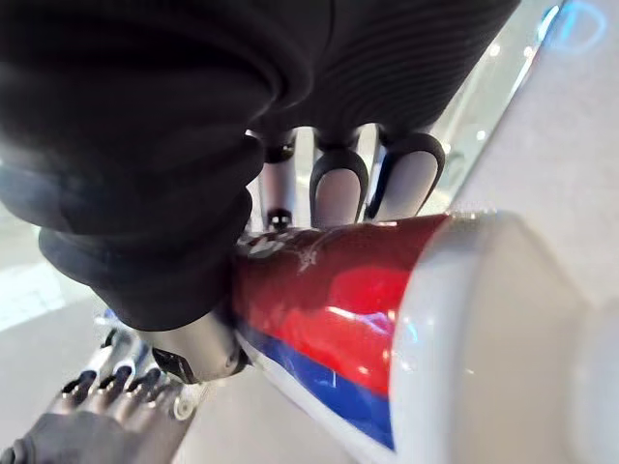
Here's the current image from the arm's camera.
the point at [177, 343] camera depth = 90 mm
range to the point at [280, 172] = 113 mm
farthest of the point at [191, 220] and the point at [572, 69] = The point at [572, 69]
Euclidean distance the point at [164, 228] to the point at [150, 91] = 28 mm
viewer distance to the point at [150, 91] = 45 mm
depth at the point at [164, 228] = 64 mm
